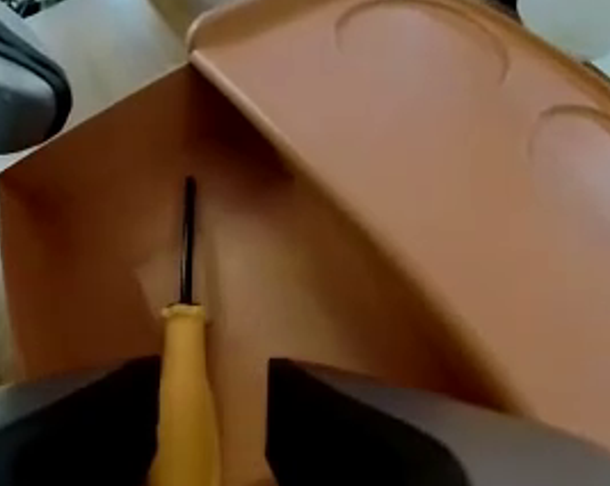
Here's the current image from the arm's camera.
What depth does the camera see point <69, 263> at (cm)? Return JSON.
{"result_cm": 15.9}
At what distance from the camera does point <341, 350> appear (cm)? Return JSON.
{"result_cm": 15.4}
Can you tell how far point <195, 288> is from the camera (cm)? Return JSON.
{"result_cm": 16.2}
